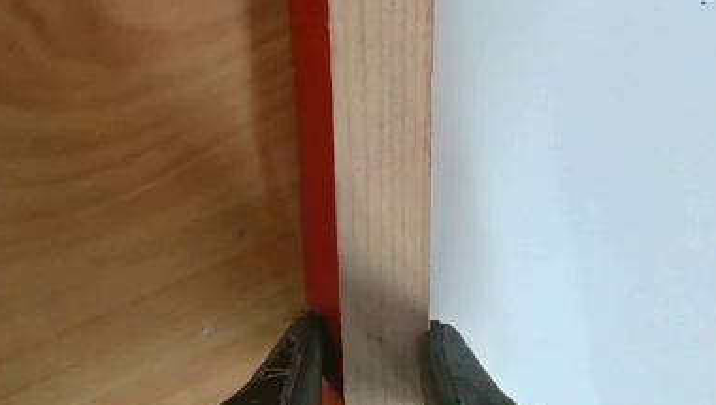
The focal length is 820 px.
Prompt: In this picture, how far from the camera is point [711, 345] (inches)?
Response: About 7.7 in

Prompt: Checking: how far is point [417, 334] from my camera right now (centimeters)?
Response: About 14.1 cm

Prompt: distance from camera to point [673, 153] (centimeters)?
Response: About 16.4 cm

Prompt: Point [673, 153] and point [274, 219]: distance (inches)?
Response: About 3.2 in

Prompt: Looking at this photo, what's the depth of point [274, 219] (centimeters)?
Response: About 14.3 cm

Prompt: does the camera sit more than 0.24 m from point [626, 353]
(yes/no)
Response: No

